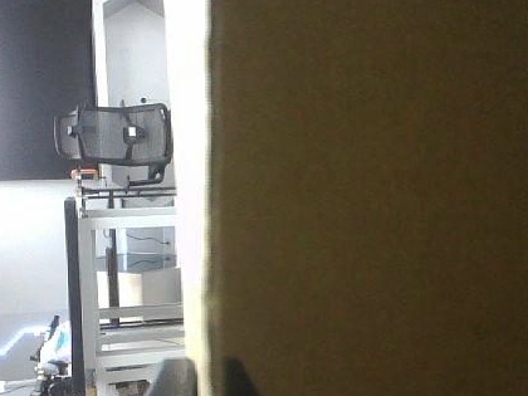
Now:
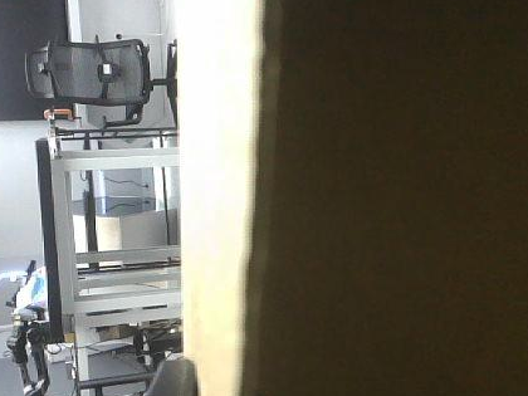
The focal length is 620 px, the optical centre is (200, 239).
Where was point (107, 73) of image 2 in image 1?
[132, 135]
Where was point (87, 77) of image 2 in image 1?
[113, 139]
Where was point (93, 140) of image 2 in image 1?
[117, 198]
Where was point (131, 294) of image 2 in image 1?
[150, 350]
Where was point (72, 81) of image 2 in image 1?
[98, 142]
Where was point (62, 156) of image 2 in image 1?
[87, 215]
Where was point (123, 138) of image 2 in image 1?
[146, 197]
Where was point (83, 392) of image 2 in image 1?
out of view
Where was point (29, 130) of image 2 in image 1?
[58, 189]
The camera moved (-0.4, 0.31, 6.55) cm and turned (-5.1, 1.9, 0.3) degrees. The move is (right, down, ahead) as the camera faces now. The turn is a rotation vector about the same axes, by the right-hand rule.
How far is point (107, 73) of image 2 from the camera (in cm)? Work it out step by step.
Same point in image 1: (132, 135)
Lens distortion: small
Without the rotation = (132, 135) rotated by (5.1, -1.9, -0.3) degrees = (109, 77)
Shift in y = 77 - 73 = 4 px, too small to triangulate
Estimated depth ≈ 345.9 cm
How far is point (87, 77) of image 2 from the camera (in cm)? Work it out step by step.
Same point in image 1: (113, 139)
Lens distortion: small
Without the rotation = (113, 139) rotated by (5.1, -1.9, -0.3) degrees = (89, 81)
Shift in y = 81 - 77 = 4 px, too small to triangulate
Estimated depth ≈ 351.9 cm
